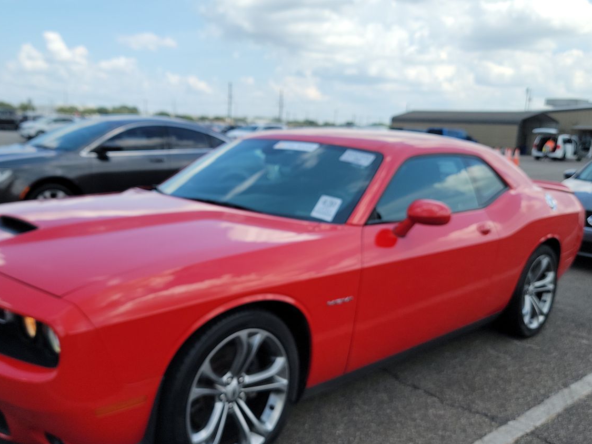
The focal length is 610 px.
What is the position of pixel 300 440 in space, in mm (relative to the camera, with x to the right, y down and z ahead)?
(22, 1024, 2857)

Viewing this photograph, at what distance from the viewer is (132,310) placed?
204 cm

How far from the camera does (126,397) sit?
2058 mm

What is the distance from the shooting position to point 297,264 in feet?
8.55

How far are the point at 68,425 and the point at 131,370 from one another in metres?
0.27

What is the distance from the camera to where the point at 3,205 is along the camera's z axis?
3126mm

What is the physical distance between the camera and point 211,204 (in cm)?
327

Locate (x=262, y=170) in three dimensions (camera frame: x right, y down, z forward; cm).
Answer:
(-19, -30, 353)

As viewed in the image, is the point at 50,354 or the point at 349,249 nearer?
the point at 50,354

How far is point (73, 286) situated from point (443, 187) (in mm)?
2352

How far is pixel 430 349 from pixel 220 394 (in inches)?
65.7

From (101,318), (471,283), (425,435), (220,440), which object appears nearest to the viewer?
(101,318)

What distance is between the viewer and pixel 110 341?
1.99 meters

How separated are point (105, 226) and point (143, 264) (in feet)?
1.85

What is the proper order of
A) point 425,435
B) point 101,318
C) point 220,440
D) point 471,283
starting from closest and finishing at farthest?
1. point 101,318
2. point 220,440
3. point 425,435
4. point 471,283

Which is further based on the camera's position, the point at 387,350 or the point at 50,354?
the point at 387,350

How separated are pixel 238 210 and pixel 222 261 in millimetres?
817

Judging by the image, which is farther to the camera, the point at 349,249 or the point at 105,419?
the point at 349,249

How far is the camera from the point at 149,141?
26.2ft

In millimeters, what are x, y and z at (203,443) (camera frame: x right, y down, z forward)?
(-359, 863, 2354)

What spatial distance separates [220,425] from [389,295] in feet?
3.58

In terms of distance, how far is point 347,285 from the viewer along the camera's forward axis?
279 cm

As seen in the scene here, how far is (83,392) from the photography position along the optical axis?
196cm
